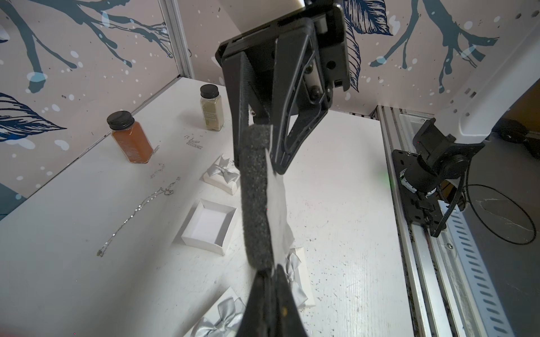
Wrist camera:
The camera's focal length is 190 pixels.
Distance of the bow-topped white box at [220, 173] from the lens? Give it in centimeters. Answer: 40.5cm
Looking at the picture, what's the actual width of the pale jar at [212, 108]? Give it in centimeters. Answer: 5.1cm
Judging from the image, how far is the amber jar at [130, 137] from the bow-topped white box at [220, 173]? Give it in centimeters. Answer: 19.2cm
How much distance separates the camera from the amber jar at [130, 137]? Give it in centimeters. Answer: 38.2cm
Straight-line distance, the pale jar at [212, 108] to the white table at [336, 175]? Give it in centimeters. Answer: 33.9cm
